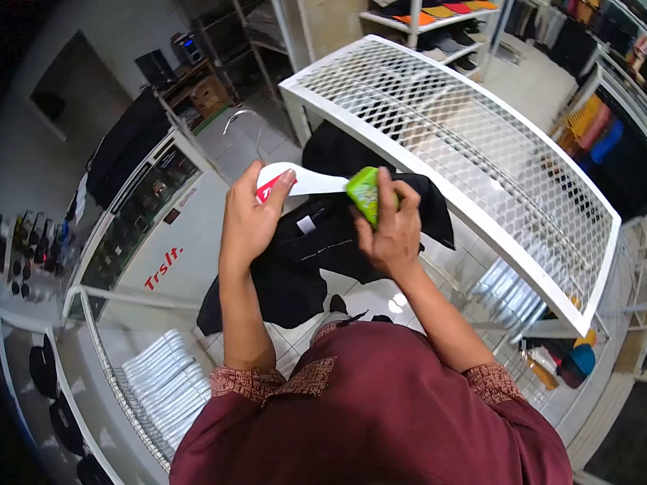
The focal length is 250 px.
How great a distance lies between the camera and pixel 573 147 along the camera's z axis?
93.8 centimetres

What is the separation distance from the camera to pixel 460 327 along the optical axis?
13.43 inches

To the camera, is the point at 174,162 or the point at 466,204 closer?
the point at 466,204

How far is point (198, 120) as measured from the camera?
1903mm

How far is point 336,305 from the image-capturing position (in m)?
1.44

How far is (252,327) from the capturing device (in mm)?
325

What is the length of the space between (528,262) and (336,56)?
2.483 feet

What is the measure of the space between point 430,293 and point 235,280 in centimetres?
28.7

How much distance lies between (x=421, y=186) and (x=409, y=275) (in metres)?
0.15

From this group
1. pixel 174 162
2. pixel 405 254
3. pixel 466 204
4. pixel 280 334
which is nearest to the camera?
pixel 405 254

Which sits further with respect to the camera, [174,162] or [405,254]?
[174,162]

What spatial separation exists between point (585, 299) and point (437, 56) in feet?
3.68

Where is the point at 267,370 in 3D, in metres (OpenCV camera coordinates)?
(-0.096, 0.203, 0.354)

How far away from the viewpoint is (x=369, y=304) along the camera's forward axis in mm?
1529

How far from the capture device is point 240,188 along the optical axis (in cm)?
27.8

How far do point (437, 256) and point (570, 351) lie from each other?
102.9 centimetres

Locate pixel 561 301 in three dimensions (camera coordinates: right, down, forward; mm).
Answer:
(461, 122, 309)

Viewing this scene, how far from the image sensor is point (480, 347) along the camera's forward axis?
0.32 m

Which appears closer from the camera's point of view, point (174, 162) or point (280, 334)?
point (174, 162)

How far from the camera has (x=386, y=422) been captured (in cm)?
18.4

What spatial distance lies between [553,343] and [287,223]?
3.628 ft

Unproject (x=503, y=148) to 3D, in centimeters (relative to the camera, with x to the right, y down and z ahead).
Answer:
(39.5, -21.5, 42.3)

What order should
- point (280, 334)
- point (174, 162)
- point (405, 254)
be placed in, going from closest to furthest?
point (405, 254) < point (174, 162) < point (280, 334)
